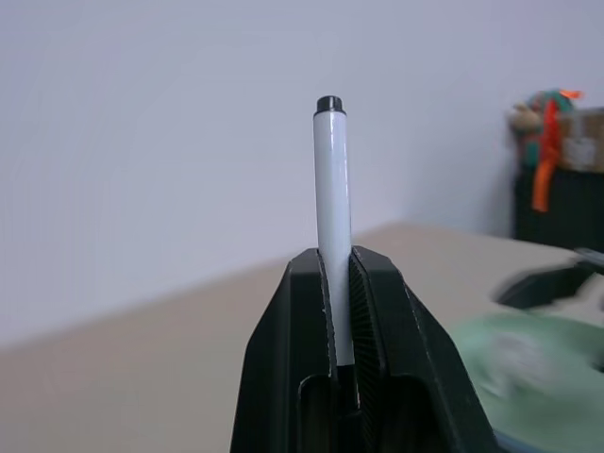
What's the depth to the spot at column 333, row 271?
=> 90 mm.
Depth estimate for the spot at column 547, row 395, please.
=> 308 mm.
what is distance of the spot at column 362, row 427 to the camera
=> 72 mm.
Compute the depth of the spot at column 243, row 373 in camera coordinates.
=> 62 mm.
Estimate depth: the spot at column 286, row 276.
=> 79 mm.
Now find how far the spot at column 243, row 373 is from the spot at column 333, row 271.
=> 36 mm.
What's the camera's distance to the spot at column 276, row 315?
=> 69 mm.
